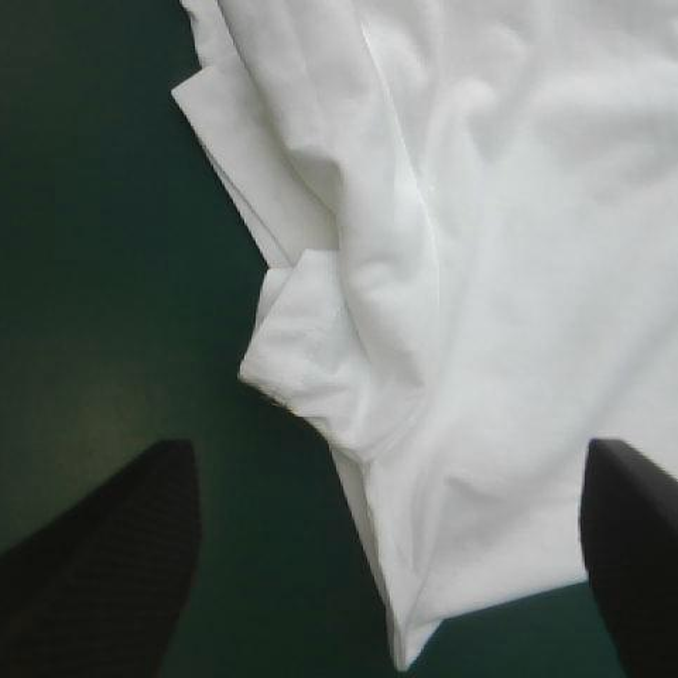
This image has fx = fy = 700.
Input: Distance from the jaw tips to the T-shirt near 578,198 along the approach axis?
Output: Along the tool axis, the T-shirt near 578,198 sits beyond the tool tip by 188 mm.
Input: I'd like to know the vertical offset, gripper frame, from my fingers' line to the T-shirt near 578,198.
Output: In the gripper's frame, the T-shirt near 578,198's up/down displacement from the approach line is 10 mm up.
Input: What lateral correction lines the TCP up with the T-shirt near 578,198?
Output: The horizontal offset in the image from the tool tip to the T-shirt near 578,198 is 80 mm to the right.
